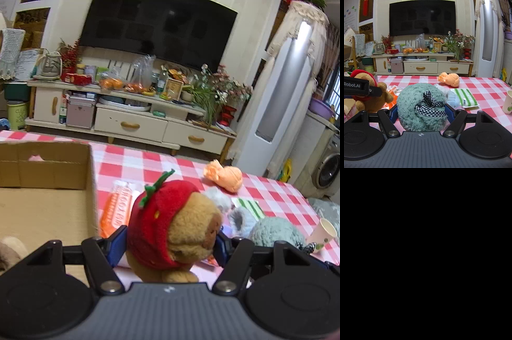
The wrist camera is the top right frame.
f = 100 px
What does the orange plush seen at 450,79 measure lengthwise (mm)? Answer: 102
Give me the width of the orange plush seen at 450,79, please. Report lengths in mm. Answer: 56
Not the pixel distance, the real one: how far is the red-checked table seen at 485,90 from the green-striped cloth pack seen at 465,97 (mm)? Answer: 177
